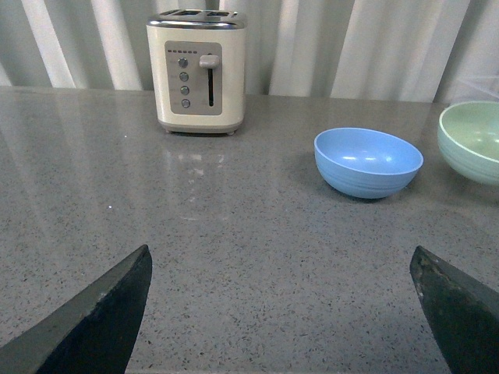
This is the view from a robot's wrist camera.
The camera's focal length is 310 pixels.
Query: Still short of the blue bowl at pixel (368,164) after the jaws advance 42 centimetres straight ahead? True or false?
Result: false
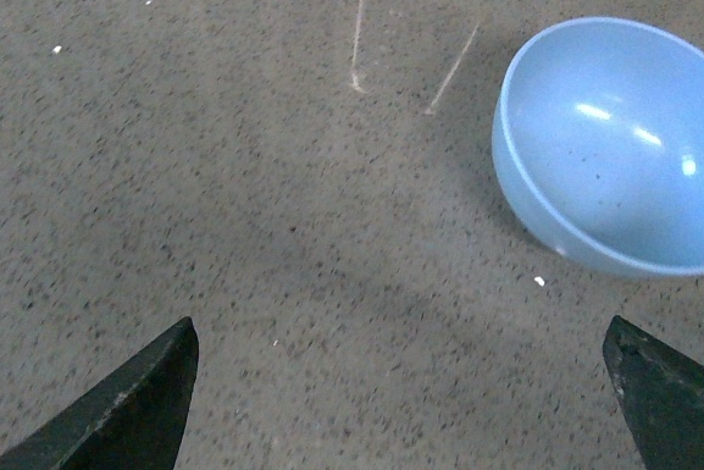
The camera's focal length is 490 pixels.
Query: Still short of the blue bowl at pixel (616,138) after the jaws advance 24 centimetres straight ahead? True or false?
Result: false
